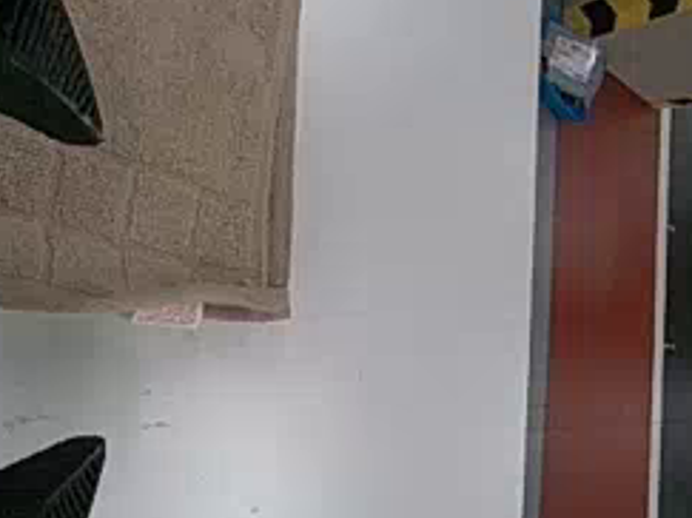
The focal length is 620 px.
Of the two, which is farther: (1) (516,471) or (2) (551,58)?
(2) (551,58)

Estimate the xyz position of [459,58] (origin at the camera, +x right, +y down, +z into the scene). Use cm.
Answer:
(7.3, -12.9, 40.3)

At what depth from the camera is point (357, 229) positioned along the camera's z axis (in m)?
0.335

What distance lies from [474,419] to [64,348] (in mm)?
254

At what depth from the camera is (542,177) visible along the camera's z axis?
2.016m

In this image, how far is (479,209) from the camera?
0.407 meters

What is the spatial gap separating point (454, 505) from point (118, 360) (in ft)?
0.752

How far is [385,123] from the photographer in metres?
0.355

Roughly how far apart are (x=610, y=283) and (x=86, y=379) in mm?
2362

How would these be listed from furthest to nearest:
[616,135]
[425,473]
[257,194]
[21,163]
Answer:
[616,135]
[425,473]
[257,194]
[21,163]

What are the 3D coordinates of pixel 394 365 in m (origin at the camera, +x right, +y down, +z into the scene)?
(0.027, 0.060, 0.346)

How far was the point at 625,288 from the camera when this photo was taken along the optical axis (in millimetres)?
2402

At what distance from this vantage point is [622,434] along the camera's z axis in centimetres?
234.4

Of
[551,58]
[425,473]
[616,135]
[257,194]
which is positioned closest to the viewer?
[257,194]

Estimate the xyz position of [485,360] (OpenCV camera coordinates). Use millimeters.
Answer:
(90, 66, 400)

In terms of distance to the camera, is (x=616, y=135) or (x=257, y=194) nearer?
(x=257, y=194)

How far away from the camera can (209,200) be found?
25.6 centimetres

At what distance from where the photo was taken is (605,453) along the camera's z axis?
2.252 metres

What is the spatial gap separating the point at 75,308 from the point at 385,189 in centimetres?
18.9

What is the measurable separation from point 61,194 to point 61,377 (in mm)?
69

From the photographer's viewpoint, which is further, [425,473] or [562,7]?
[562,7]

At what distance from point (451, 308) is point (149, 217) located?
8.11 inches

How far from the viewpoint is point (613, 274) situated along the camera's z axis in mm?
2342
